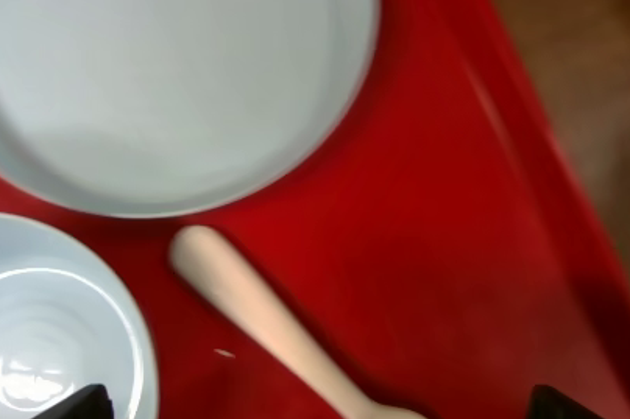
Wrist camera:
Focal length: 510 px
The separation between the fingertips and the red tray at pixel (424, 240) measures 13.8 cm.
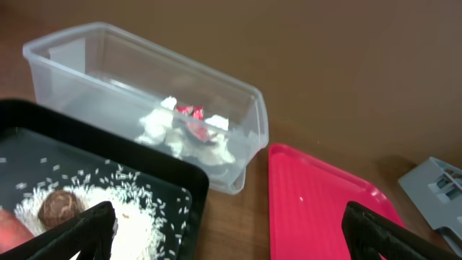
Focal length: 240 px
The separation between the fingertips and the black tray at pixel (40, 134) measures 32.7 cm.
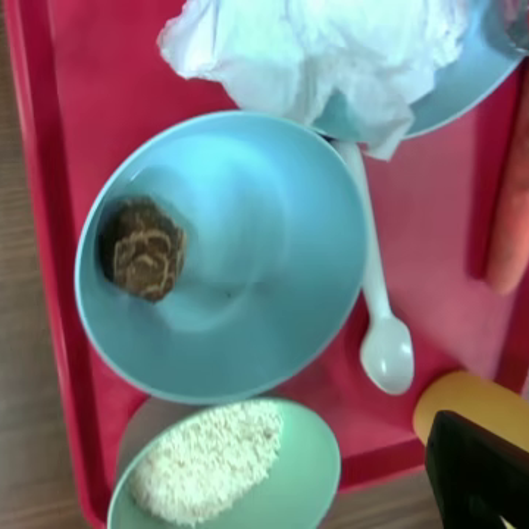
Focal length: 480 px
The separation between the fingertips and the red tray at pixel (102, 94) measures 14.8 cm.
